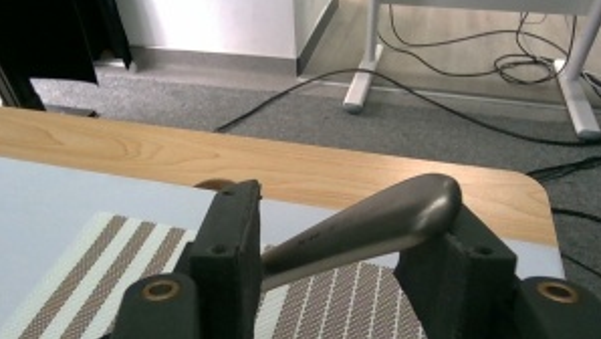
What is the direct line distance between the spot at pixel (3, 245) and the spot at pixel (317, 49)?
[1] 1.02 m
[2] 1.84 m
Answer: [2]
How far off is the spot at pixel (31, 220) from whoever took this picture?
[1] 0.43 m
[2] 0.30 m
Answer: [2]
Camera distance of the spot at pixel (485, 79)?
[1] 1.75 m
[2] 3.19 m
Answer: [1]
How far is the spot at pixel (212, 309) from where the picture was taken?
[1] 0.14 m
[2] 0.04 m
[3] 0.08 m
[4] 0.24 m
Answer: [3]
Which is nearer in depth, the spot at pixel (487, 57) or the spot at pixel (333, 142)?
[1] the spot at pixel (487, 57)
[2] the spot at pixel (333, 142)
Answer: [2]
